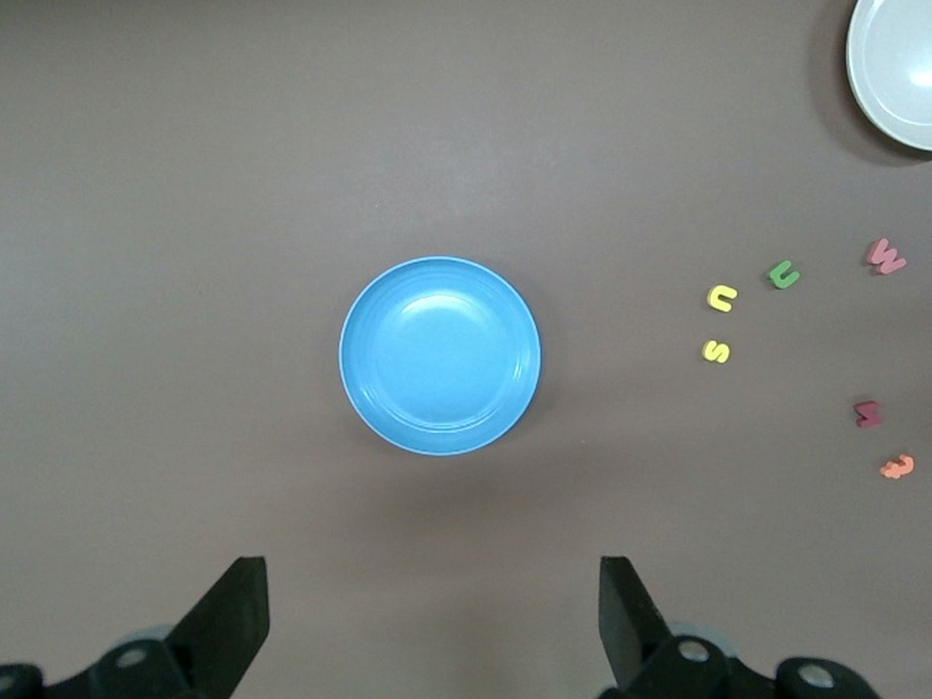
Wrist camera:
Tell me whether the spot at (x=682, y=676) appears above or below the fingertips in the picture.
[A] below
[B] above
A
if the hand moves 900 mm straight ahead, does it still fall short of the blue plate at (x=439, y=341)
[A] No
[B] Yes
A
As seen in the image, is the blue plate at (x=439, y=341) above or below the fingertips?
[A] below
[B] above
B
